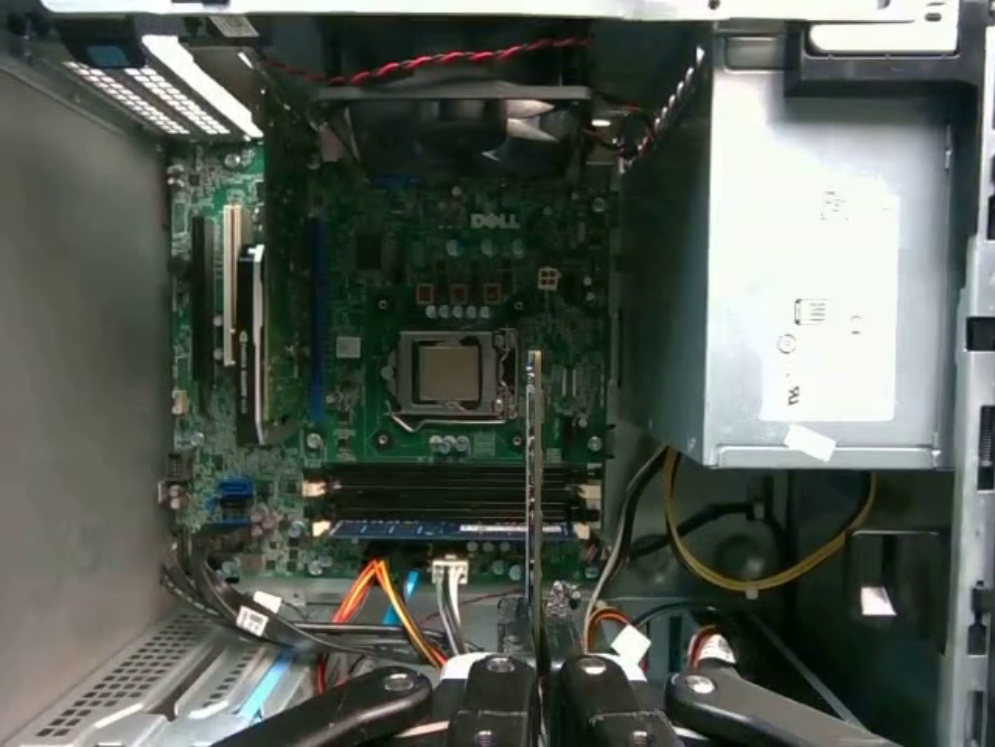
The white label at pixel x=830, y=296 is roughly 4.4 cm across.
The camera is separated from the grey box by 20.1 cm.
The estimate for the length of the white label at pixel x=830, y=296 is 7.6 cm.
The depth of the motherboard is 34.4 cm.
